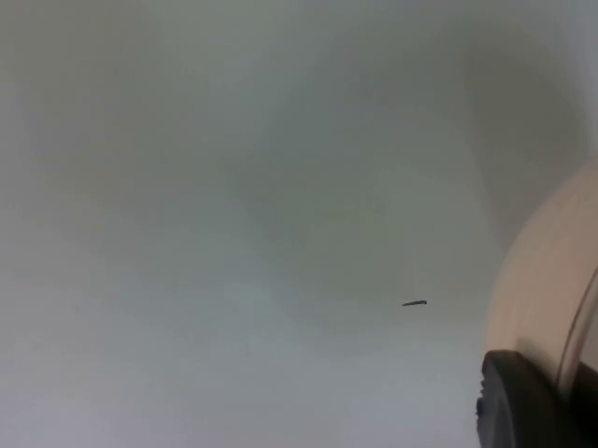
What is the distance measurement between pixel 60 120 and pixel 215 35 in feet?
0.225

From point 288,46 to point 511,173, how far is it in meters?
0.108

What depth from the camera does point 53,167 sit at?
22.6 centimetres

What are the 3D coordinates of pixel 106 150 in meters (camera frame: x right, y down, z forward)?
(-0.077, -0.033, 0.227)

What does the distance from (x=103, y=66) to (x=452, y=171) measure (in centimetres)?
14.7

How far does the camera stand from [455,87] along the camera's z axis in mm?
238

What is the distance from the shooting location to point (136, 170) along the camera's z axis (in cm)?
22.9

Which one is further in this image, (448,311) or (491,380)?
(448,311)

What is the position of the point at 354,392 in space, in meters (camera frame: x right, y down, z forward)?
(0.023, 0.070, 0.253)

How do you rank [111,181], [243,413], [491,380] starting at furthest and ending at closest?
[243,413], [111,181], [491,380]

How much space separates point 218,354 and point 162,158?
0.280ft

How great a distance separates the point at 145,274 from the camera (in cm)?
23.6

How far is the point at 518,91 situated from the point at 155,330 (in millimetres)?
181

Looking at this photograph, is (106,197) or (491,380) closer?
(491,380)

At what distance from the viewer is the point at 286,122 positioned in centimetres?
23.3

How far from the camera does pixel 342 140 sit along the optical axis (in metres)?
0.236

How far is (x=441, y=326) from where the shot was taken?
0.253 metres

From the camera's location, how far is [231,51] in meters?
0.227

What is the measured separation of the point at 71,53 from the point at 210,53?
52 millimetres

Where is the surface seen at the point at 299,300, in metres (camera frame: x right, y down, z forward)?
(-0.001, 0.028, 0.244)

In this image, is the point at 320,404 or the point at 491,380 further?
the point at 320,404

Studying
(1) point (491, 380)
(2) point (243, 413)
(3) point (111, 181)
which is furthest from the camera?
(2) point (243, 413)

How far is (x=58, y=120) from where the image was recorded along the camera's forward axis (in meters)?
0.223
